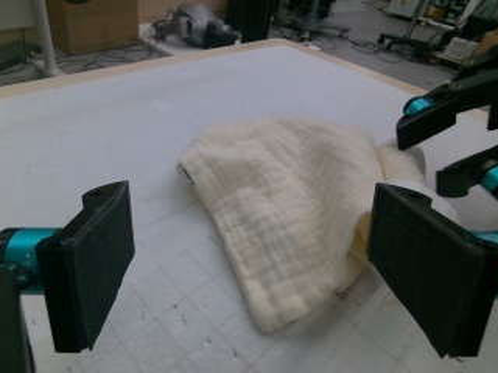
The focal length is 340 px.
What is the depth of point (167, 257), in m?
0.204
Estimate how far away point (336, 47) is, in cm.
297.8
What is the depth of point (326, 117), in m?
0.380
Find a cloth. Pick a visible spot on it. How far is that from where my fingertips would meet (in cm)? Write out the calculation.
Where the fingertips would meet: pixel (246, 208), depth ≈ 11.4 cm
Cloth: pixel (277, 202), depth ≈ 21.5 cm
Ahead = object depth − fingertip depth = 21.5 − 11.4 = 10.1 cm
Right of the fingertips ≈ 2.8 cm
Down from the fingertips ≈ 0.3 cm
Distance = √(ahead² + right² + down²) = √(10.1² + 2.8² + 0.3²) = 10.5 cm
